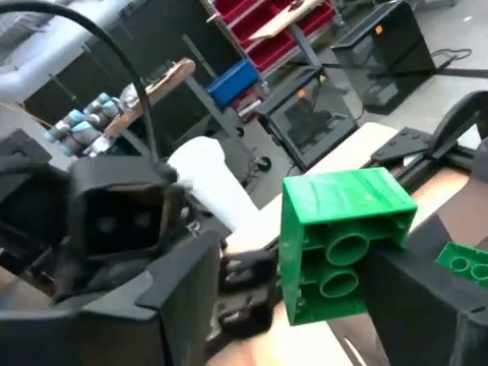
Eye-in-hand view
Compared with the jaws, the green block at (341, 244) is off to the right.
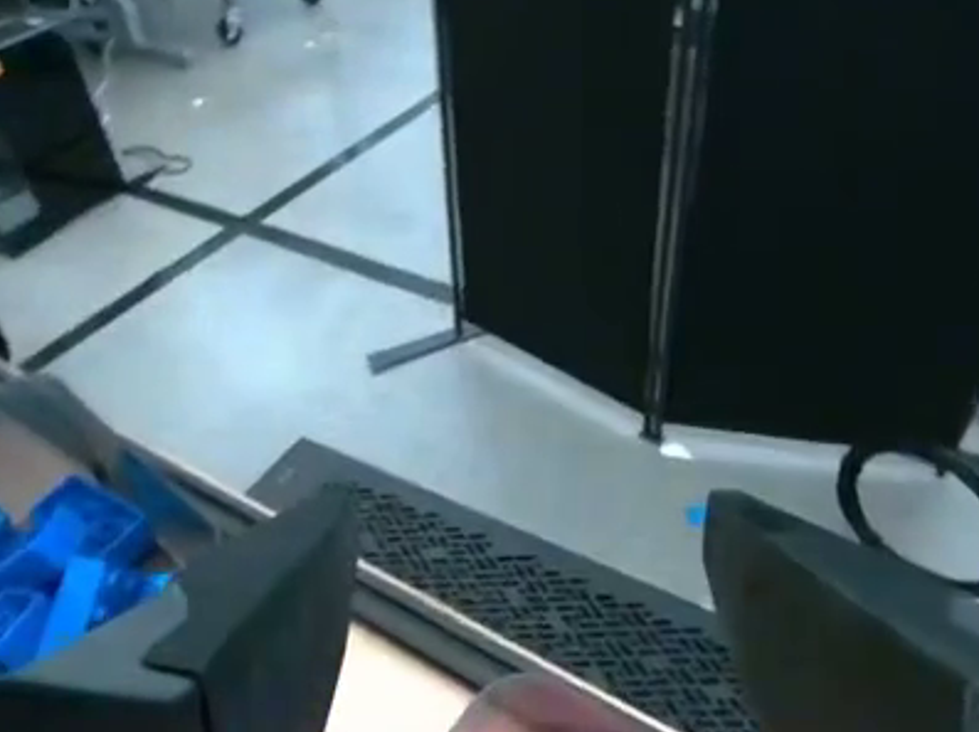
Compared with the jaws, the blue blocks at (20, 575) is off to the left.
